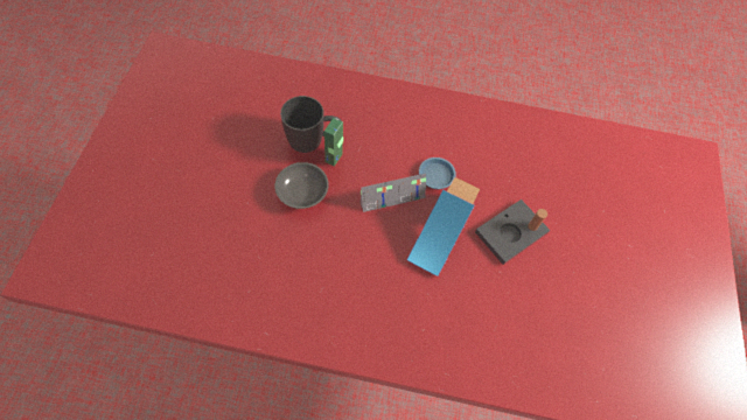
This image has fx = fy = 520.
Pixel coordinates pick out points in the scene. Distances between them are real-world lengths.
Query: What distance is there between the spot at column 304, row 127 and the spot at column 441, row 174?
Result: 25.9 centimeters
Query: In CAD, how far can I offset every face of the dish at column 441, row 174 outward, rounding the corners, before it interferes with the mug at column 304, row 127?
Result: 14.7 centimeters
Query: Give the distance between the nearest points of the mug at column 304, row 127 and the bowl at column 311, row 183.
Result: 3.2 centimeters
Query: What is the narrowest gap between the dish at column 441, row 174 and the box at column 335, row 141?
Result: 13.6 centimeters
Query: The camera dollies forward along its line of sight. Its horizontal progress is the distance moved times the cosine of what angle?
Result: 62°
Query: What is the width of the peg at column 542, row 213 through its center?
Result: 1.6 centimeters
